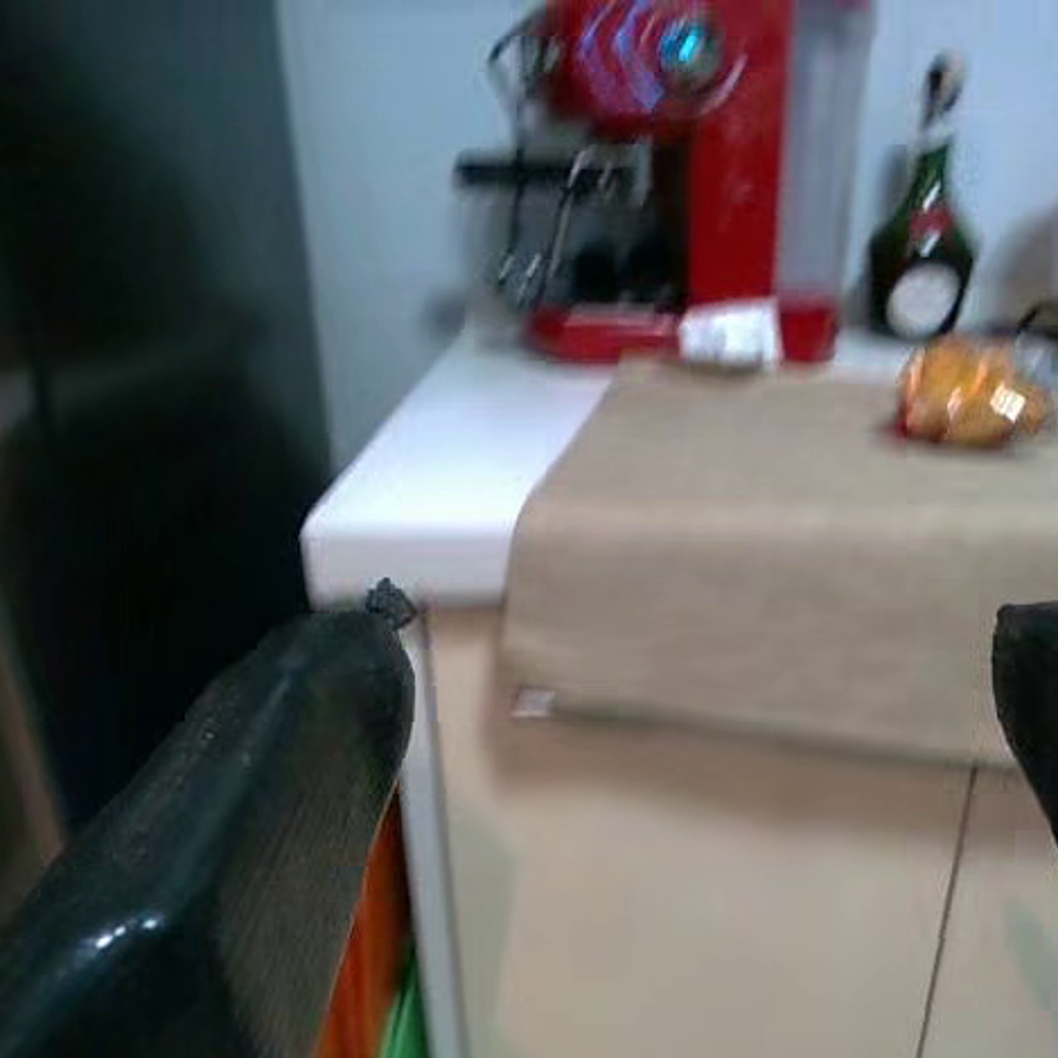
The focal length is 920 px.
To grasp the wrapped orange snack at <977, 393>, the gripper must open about 8.1 centimetres.
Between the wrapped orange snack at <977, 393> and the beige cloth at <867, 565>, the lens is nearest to the beige cloth.
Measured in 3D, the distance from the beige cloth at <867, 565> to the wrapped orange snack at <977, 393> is 14.0 centimetres.
